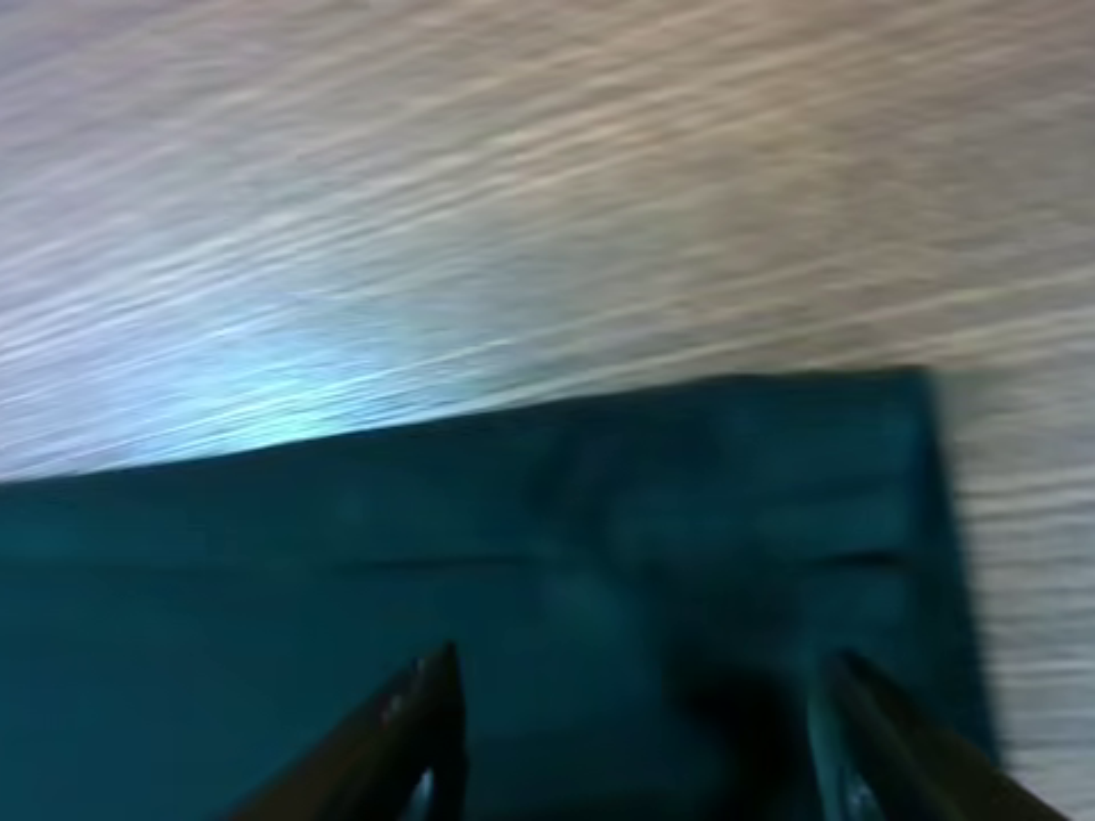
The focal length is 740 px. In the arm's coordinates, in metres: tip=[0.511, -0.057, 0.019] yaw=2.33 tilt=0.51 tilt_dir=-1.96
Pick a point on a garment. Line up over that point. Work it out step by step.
Garment: pixel (658, 539)
Spot straight below the gripper: (693, 625)
Error right in the picture ≈ -0.006 m
Error up in the picture ≈ 0.014 m
Picture right, in the arm's axes = (cos(yaw), sin(yaw)) = (cos(2.33), sin(2.33)) = (-0.688, 0.725)
Picture up, in the arm's axes = (-sin(yaw), cos(yaw)) = (-0.725, -0.688)
Move = error right × picture right + error up × picture up = -0.006 × (-0.688, 0.725) + 0.014 × (-0.725, -0.688) = (-0.006, -0.014) m
New position = tip + move = (0.511, -0.057) + (-0.006, -0.014) = (0.505, -0.071) m
Distance to move = √((-0.006)² + (-0.014)²) = 0.015 m
Lined up already (within 0.02 m)? 0.015 < 0.02, so yes
